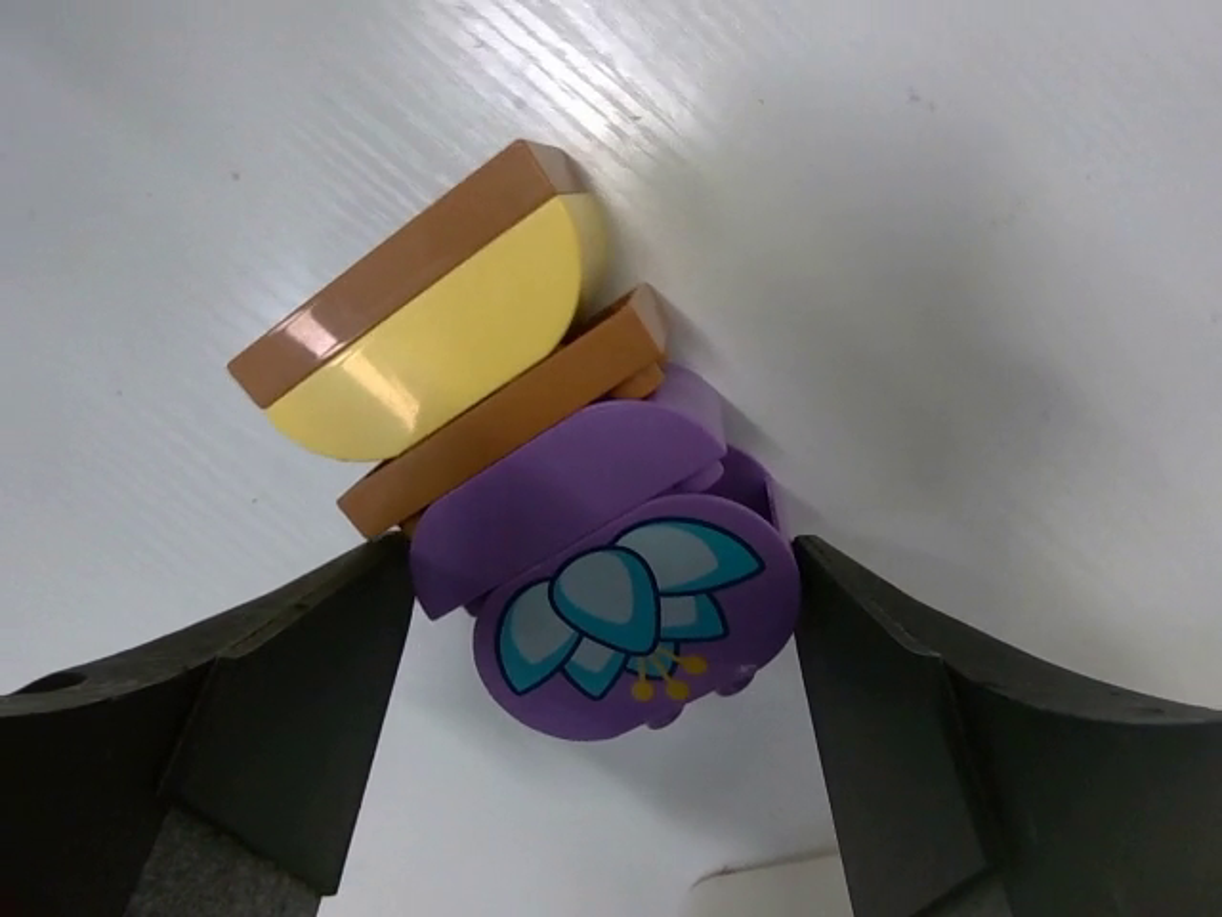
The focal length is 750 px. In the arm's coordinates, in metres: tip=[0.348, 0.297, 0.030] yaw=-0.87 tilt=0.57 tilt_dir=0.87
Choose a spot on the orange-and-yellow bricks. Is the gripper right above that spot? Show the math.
Orange-and-yellow bricks: at (440, 325)
Going straight down, the gripper lands at: (598, 549)
Offset right in the image ≈ -0.022 m
Offset up in the image ≈ 0.047 m
Image right, in the arm's axes = (cos(yaw), sin(yaw)) = (cos(-0.87), sin(-0.87)) = (0.645, -0.764)
Image up, in the arm's axes = (-sin(yaw), cos(yaw)) = (0.764, 0.645)
Move = offset right × image right + offset up × image up = -0.022 × (0.645, -0.764) + 0.047 × (0.764, 0.645) = (0.022, 0.047) m
New position = tip + move = (0.348, 0.297) + (0.022, 0.047) = (0.370, 0.344) m
Distance to move = √(0.022² + 0.047²) = 0.052 m
Lined up (within 0.02 m)? 0.052 ≥ 0.02, so no
